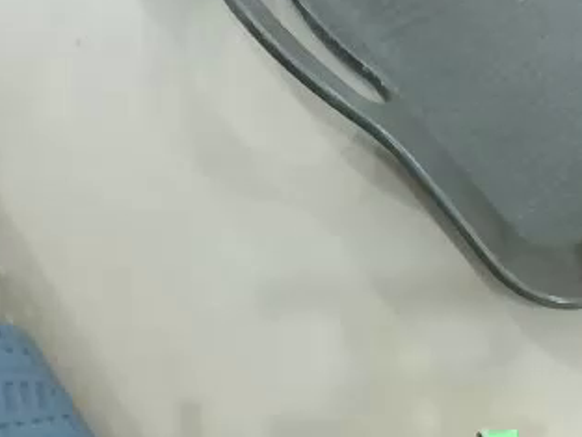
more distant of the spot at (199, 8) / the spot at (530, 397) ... The spot at (199, 8)
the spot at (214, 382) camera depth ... 0.246 m
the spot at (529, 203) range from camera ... 0.238 m
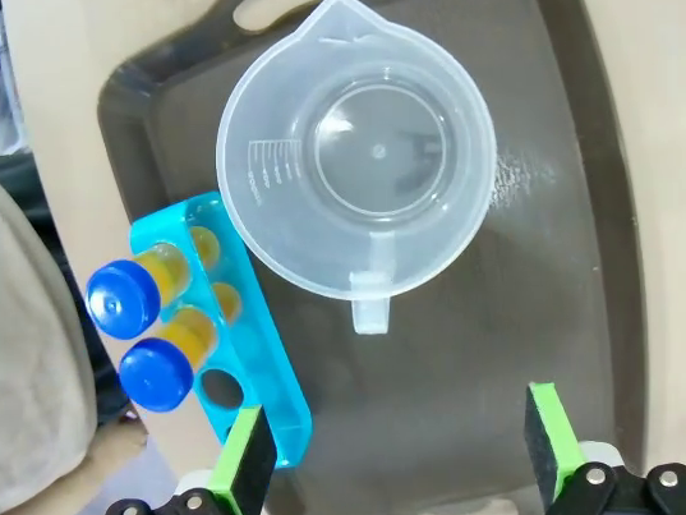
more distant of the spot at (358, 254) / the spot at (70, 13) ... The spot at (70, 13)
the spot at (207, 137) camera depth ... 0.271 m
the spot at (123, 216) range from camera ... 0.301 m
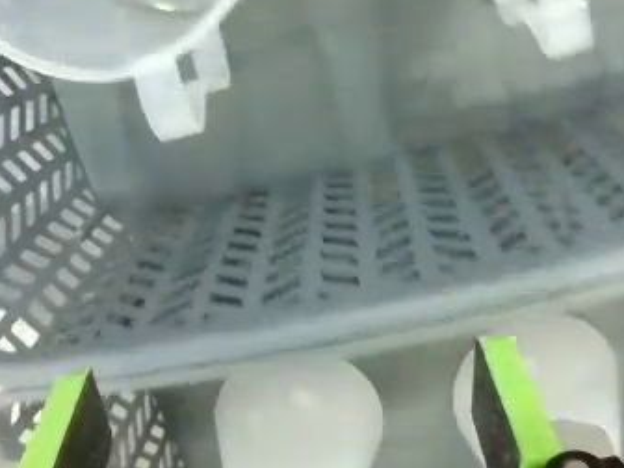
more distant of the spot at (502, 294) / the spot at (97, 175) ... The spot at (97, 175)
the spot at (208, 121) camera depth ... 0.285 m
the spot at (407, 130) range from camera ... 0.283 m
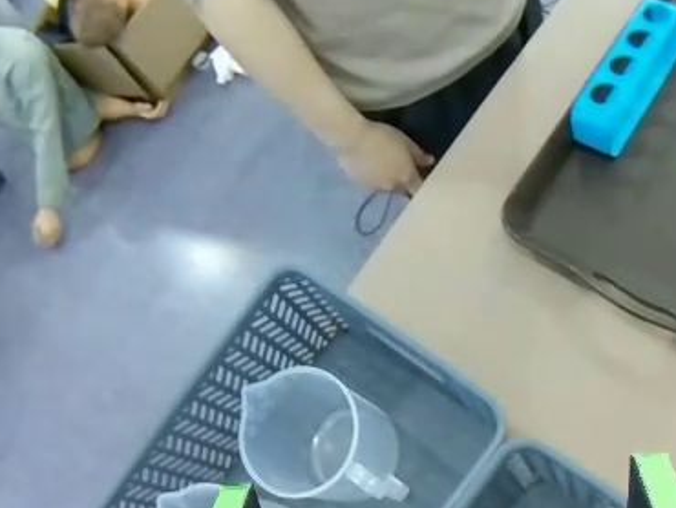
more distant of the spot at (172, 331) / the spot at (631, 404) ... The spot at (172, 331)
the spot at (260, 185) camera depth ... 1.932 m
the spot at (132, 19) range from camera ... 2.002 m
